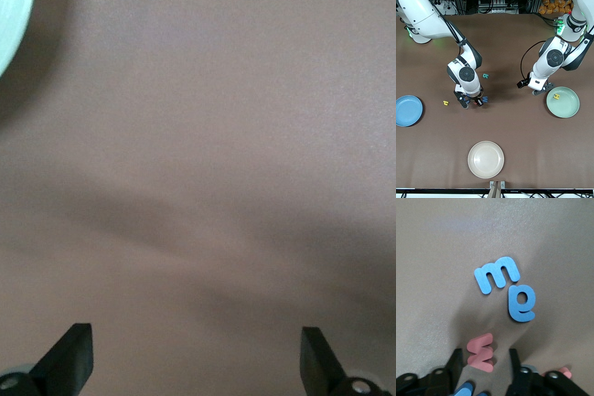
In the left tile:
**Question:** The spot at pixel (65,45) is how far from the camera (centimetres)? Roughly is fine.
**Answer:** 20cm

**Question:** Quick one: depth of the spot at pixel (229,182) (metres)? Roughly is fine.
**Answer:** 0.23m

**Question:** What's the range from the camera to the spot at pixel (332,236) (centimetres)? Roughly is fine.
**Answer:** 25cm

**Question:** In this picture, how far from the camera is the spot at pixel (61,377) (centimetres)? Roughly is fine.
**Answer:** 12cm

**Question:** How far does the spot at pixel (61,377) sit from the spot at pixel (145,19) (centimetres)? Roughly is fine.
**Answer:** 18cm

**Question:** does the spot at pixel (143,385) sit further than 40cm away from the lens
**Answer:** no

